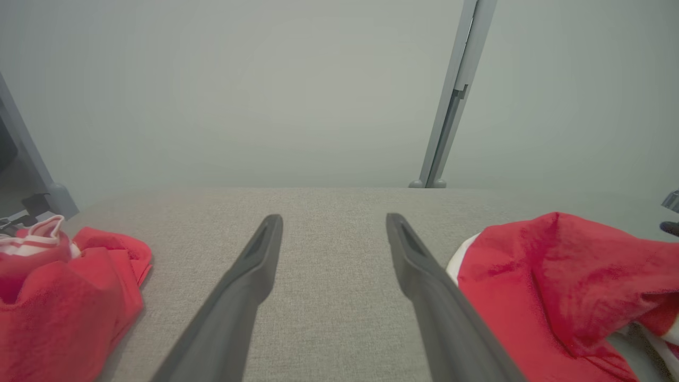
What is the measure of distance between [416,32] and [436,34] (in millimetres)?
46

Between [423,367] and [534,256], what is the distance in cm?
17.0

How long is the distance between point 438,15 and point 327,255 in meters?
0.558

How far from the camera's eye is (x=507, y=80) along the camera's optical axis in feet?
2.067

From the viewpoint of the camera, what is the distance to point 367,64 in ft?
1.890

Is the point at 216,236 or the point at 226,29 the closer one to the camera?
the point at 216,236

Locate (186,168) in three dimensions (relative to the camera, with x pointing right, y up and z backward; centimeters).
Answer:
(-37.2, 3.8, -63.7)

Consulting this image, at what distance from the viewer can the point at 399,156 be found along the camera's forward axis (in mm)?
700

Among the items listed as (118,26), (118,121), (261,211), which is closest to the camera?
(261,211)

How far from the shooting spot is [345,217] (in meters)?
0.340

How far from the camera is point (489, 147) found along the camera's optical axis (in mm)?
722

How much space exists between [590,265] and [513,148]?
619mm

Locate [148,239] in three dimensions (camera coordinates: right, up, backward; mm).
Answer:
(-213, -61, -287)

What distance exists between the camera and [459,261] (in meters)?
0.264

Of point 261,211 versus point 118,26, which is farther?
point 118,26

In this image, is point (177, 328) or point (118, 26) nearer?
point (177, 328)

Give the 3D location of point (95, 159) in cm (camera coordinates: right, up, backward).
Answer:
(-57.0, 5.9, -59.1)

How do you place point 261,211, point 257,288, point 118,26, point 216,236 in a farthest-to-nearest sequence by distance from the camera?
point 118,26 → point 261,211 → point 216,236 → point 257,288

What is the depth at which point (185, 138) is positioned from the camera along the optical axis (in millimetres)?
600

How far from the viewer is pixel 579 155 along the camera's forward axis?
0.754 meters

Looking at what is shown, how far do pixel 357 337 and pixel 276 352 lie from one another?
0.061m

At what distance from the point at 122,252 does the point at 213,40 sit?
447mm

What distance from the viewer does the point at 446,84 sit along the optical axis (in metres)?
0.624
